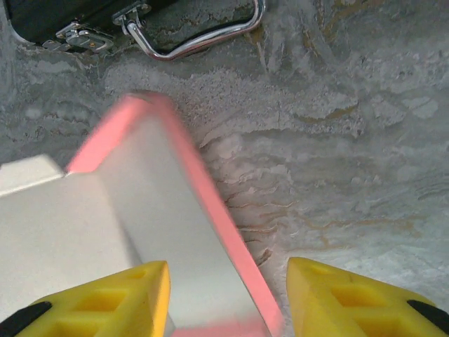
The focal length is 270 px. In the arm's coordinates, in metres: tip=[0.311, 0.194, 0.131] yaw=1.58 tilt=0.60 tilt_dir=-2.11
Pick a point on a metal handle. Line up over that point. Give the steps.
Metal handle: pixel (214, 35)
Going straight down, the gripper lands at: (311, 197)
Gap right in the picture ≈ -0.065 m
Gap up in the picture ≈ 0.115 m
Picture right, in the arm's axes = (cos(yaw), sin(yaw)) = (cos(1.58), sin(1.58)) = (-0.009, 1.000)
Picture up, in the arm's axes = (-sin(yaw), cos(yaw)) = (-1.000, -0.009)
Move = gap right × picture right + gap up × picture up = -0.065 × (-0.009, 1.000) + 0.115 × (-1.000, -0.009) = (-0.114, -0.066) m
Goal = tip + move = (0.311, 0.194) + (-0.114, -0.066) = (0.197, 0.128) m
Length of the move = √((-0.114)² + (-0.066)²) = 0.132 m
Already lined up (within 0.02 m)? 0.132 ≥ 0.02, so no
